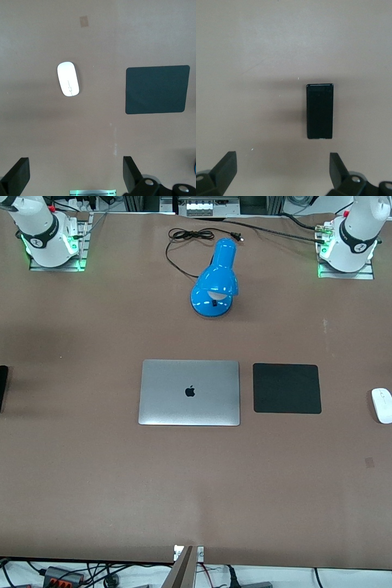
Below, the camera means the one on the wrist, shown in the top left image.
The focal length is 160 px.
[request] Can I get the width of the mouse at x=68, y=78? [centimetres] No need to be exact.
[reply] 6 cm
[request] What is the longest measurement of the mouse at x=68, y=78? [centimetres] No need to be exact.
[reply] 11 cm
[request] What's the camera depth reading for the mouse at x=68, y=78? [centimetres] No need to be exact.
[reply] 51 cm
